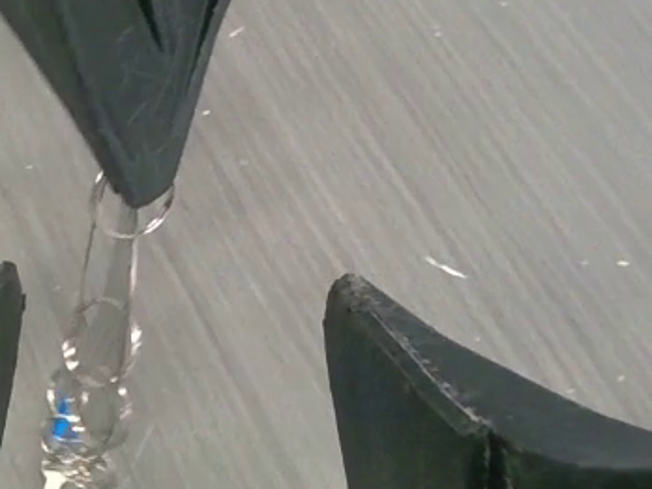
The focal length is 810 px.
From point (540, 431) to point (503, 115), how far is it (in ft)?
1.589

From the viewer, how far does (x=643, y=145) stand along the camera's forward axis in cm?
58.2

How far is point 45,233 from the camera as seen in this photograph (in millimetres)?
384

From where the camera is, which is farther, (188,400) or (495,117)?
(495,117)

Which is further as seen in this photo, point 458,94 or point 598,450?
point 458,94

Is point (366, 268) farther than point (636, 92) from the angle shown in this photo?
No

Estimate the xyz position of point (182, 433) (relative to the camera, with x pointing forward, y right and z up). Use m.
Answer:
(0.371, -0.066, -0.086)

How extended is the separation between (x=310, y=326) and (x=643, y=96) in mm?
328

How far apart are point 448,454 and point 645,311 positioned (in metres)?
0.463

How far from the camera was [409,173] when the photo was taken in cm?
49.3

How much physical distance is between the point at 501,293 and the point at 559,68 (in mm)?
194

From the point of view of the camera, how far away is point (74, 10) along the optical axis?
15.5cm

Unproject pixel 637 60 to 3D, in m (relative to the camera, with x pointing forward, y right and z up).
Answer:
(0.624, 0.221, 0.134)

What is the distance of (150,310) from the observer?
15.33 inches

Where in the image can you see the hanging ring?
(102, 296)

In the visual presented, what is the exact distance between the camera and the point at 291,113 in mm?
477

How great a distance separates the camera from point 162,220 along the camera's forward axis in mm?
412

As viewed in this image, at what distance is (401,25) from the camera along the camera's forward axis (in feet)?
1.796
